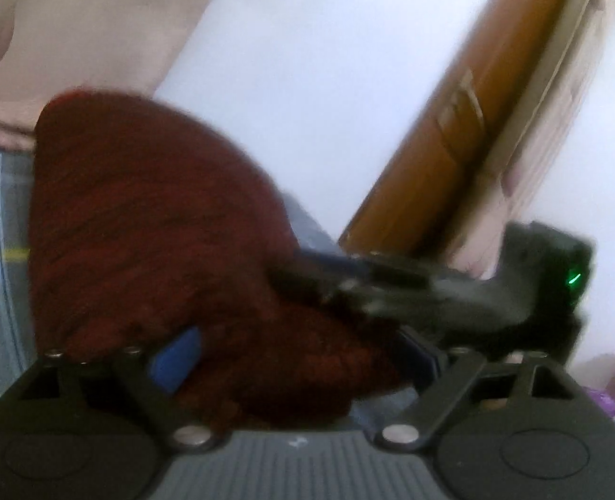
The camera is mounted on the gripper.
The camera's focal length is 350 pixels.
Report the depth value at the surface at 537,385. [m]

Around 0.078 m

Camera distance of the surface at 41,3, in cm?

Around 21.7 cm

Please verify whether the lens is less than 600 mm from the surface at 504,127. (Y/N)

N

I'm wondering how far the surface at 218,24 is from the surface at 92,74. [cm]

Around 17.4 cm

